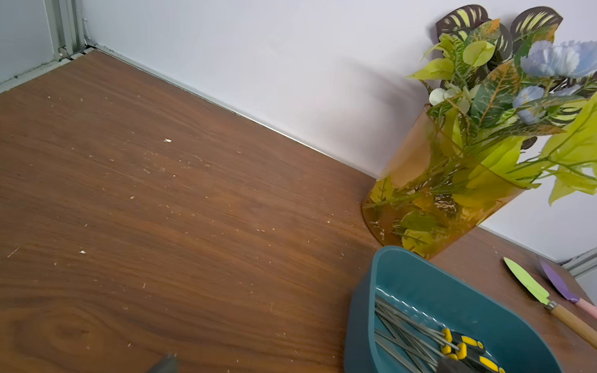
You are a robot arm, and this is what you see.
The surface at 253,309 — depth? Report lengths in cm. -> The camera is 24.4 cm from the surface at 253,309.
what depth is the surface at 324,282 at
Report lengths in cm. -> It's roughly 29.8 cm from the lens.
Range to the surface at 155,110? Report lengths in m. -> Roughly 0.396 m.
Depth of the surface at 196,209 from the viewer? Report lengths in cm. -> The camera is 29.9 cm from the surface at 196,209.
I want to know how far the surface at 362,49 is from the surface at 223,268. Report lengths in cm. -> ~37.9 cm
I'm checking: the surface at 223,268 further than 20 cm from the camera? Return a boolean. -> True
